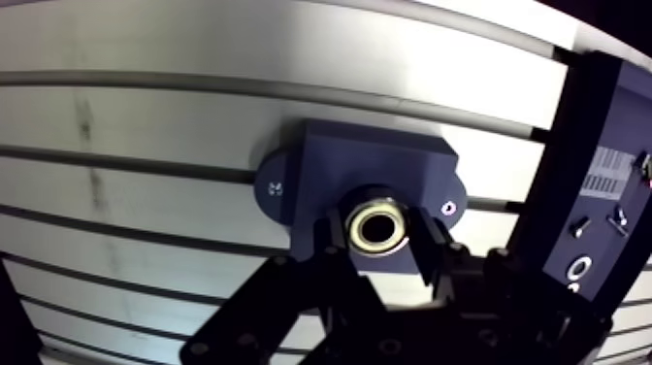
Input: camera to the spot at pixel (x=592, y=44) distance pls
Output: That's 0.161 m.
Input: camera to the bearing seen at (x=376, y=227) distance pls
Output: That's 0.178 m.
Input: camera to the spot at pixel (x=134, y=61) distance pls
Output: That's 0.168 m.
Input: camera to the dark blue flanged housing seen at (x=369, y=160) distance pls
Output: That's 0.169 m.
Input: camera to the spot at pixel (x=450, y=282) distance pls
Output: That's 0.109 m.
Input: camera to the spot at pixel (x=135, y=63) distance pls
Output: That's 0.168 m.
